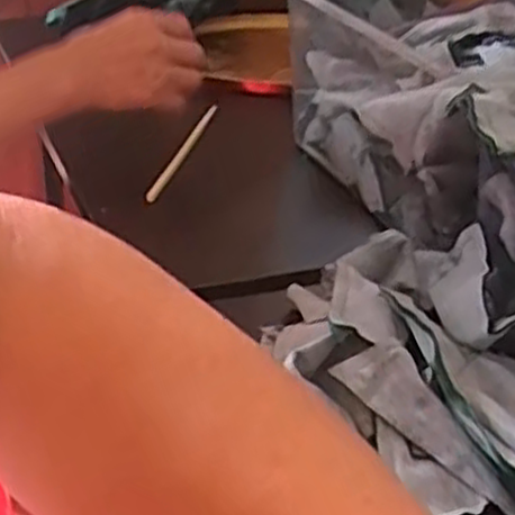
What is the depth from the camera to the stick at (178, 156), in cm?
80.6
